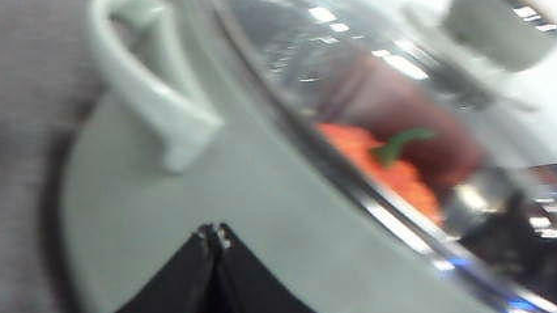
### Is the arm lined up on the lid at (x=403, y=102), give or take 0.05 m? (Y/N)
N

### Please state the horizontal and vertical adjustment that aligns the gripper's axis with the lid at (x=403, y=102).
right 4.3 in, down 1.5 in

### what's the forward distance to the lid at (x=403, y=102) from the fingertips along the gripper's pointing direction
8.4 in

